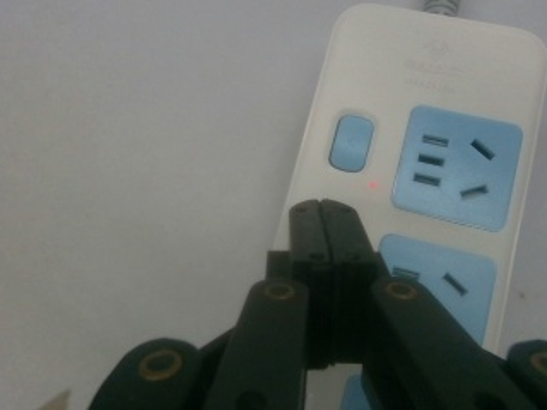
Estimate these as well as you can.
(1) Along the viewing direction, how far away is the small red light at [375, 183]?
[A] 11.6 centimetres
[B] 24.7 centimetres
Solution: [A]
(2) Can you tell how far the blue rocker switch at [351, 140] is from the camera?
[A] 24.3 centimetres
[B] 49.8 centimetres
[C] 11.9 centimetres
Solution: [C]
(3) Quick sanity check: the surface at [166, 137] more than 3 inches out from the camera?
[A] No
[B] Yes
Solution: [B]
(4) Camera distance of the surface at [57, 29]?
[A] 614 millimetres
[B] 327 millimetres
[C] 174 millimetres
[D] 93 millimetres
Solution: [C]
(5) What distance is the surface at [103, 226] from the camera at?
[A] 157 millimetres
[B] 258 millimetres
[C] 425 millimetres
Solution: [A]
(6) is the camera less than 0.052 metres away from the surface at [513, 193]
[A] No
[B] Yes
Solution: [A]
